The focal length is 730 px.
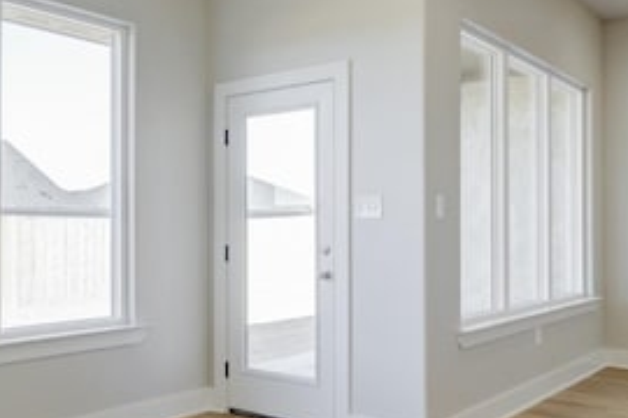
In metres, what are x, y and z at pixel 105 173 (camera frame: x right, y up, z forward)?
(-1.29, 0.22, 4.36)

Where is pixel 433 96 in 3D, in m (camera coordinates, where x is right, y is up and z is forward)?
(0.62, 0.61, 4.17)

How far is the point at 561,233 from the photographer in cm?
652

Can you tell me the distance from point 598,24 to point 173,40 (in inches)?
163

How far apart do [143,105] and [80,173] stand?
2.02 ft

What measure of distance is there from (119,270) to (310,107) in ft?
5.03

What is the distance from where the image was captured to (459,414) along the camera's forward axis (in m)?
4.36

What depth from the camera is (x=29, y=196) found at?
3.90 meters

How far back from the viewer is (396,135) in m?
4.17

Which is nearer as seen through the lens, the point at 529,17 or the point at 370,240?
the point at 370,240

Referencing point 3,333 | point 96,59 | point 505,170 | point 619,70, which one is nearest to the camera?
point 3,333

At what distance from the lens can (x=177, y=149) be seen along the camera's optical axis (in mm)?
4748

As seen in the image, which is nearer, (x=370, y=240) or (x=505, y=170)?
(x=370, y=240)

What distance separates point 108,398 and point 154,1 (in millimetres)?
2488

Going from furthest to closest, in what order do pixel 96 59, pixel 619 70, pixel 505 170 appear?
1. pixel 619 70
2. pixel 505 170
3. pixel 96 59

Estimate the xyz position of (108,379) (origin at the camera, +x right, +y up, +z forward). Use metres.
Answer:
(-1.23, -1.01, 4.20)

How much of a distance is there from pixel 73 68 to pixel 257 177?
53.2 inches

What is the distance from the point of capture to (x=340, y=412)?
4.30 metres

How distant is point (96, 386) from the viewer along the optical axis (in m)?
4.12

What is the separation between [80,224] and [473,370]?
2.49 meters

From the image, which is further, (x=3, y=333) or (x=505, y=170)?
(x=505, y=170)

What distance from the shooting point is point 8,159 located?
12.5 feet

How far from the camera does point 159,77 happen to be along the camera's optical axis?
4618 mm
